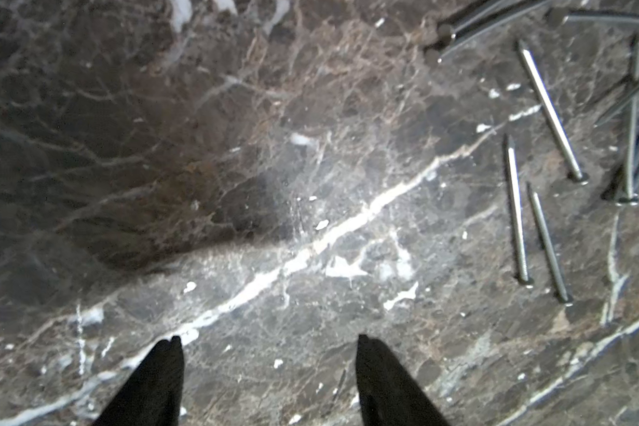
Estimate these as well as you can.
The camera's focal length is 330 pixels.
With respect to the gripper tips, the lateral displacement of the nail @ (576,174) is 14.0 centimeters to the right.
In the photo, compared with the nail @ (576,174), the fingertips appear lower.
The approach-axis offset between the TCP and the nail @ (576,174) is 6.9 centimeters.
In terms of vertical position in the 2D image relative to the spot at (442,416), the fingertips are further up.
